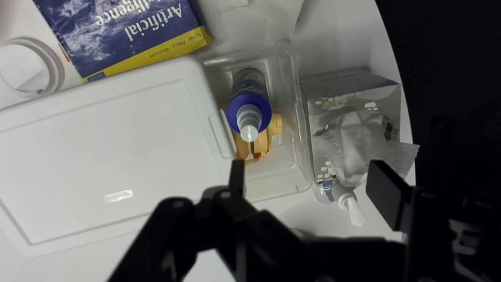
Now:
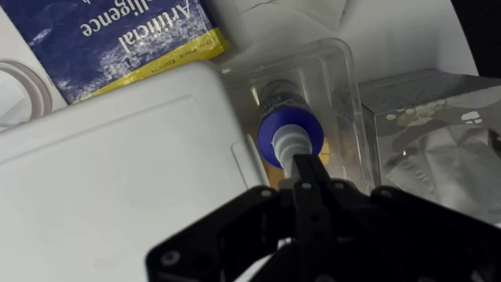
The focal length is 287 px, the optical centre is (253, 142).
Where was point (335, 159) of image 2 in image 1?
[287, 130]
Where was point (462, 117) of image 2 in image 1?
[365, 105]
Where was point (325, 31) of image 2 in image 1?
[286, 32]
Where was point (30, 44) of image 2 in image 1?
[53, 28]
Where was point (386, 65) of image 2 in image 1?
[331, 61]
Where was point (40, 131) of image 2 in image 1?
[70, 98]
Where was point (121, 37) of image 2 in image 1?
[127, 27]
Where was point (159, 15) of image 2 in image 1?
[158, 13]
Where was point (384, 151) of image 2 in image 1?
[313, 126]
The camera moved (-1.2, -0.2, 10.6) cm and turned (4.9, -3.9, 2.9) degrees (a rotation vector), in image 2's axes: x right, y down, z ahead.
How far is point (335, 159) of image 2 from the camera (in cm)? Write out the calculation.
Match in image 1: (287, 130)
Lens distortion: small
Corrected for the turn = (287, 130) rotated by (-4.9, 3.9, -2.9) degrees = (307, 152)
Shift in x = 307 − 335 = -28 px
Pixels from centre = 307 − 253 = 54 px
Depth = (focal length × move right − pixels from centre × move ahead) / shift = (287 × (-1.2) − 54 × 10.6) / (-28) = (-344.4 − 572.4) / (-28) = -916.8 / (-28) = 32.7 cm
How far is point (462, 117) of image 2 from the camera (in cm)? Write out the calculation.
Match in image 1: (365, 105)
Lens distortion: small
Corrected for the turn = (365, 105) rotated by (-4.9, 3.9, -2.9) degrees = (386, 123)
Shift in x = 386 − 462 = -76 px
Pixels from centre = 386 − 253 = 133 px
Depth = (focal length × move right − pixels from centre × move ahead) / shift = (287 × (-1.2) − 133 × 10.6) / (-76) = (-344.4 − 1409.8) / (-76) = -1754.2 / (-76) = 23.1 cm
